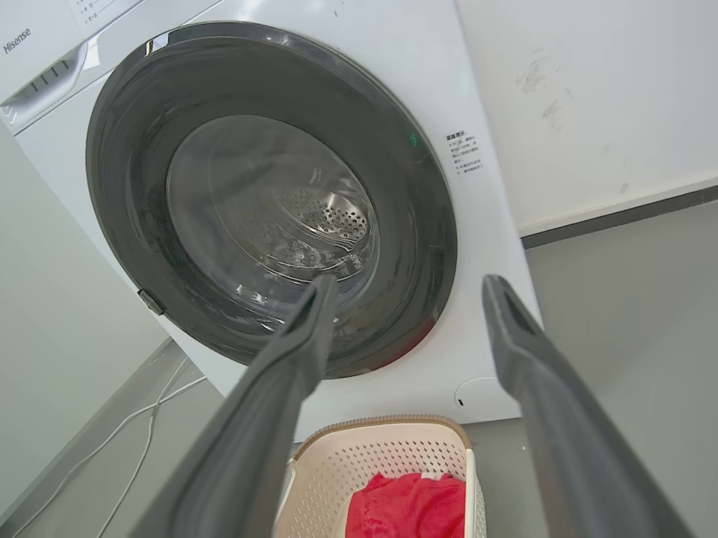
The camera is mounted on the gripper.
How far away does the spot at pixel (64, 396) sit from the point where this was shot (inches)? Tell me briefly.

The depth of the spot at pixel (64, 396) is 45.3 inches.

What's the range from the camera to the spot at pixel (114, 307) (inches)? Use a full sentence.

The distance between the lens and the spot at pixel (114, 307) is 52.5 inches.

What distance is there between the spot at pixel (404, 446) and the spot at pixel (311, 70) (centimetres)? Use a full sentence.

The distance separating the spot at pixel (404, 446) and the spot at pixel (311, 70) is roughly 55.5 centimetres.

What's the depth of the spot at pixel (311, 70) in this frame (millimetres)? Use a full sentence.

From where the picture was taken, the spot at pixel (311, 70) is about 356 millimetres away.

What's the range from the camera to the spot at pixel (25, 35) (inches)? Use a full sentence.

The spot at pixel (25, 35) lies at roughly 18.2 inches from the camera.

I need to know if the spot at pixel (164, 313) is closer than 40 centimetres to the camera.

no

